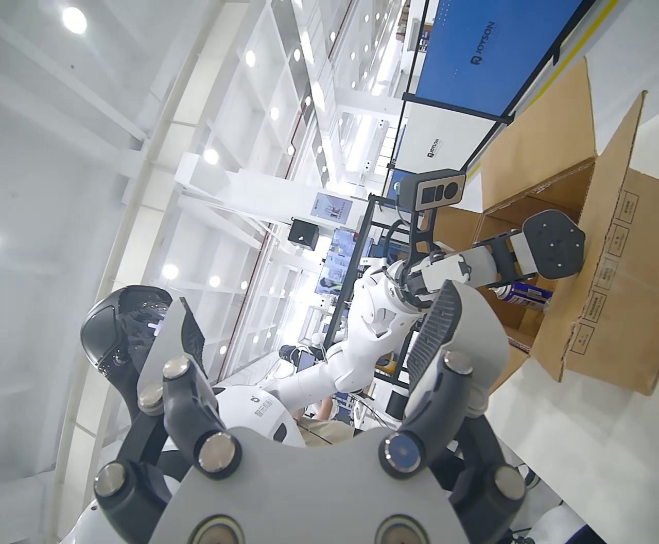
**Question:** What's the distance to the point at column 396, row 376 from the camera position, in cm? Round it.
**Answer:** 110 cm

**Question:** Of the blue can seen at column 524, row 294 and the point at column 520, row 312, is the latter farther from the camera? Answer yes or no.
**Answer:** yes

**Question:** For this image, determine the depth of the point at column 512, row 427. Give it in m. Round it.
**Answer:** 0.49 m

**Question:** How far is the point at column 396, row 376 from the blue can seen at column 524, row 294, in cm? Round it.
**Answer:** 77 cm

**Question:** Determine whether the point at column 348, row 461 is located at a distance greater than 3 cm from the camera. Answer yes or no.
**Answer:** yes

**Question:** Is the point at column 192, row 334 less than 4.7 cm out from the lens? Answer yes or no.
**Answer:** no

